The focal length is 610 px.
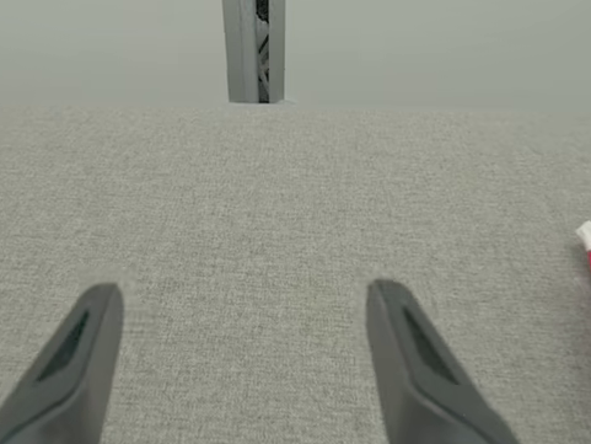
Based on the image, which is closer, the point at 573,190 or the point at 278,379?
the point at 278,379

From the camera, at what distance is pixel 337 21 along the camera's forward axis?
2.191 ft

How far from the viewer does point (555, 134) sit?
1.239ft

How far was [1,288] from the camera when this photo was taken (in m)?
0.233

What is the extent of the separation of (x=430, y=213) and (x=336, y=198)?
0.045m

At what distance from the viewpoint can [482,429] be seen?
77 mm

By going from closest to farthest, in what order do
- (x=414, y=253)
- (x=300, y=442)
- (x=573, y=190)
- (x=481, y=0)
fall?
(x=300, y=442), (x=414, y=253), (x=573, y=190), (x=481, y=0)

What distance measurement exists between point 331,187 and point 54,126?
0.188 metres

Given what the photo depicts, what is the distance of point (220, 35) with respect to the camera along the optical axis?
2.198ft

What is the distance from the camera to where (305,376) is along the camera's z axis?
0.667 feet

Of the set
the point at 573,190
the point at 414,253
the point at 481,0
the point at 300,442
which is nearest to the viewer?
the point at 300,442

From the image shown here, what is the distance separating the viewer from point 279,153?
34.1 cm

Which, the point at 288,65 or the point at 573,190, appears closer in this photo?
the point at 573,190

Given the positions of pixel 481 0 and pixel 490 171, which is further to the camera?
pixel 481 0

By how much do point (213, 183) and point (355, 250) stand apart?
0.280 feet

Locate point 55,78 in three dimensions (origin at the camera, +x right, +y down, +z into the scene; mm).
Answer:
(-282, -169, 693)

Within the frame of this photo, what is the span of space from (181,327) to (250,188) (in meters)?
0.102

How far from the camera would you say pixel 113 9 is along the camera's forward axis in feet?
2.142

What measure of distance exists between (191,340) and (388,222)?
0.112 metres

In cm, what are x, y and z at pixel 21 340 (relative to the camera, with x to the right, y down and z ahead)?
(-10.0, 4.3, 21.0)

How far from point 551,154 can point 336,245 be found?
160 millimetres

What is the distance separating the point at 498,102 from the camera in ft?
2.305

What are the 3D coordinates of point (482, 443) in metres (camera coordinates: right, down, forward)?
(0.023, 0.027, 0.075)
